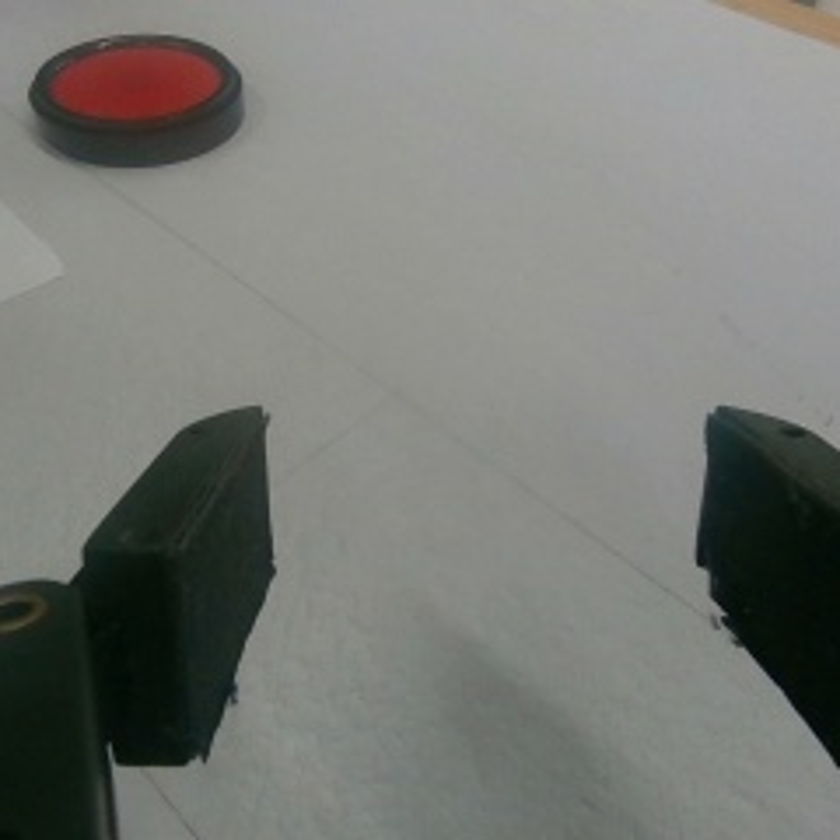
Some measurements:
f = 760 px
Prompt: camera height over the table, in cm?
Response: The camera is at 13.6 cm.

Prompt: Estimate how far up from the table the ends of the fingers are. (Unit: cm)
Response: The drop is 4.7 cm.

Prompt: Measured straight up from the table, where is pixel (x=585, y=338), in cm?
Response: Its height is 0.0 cm.

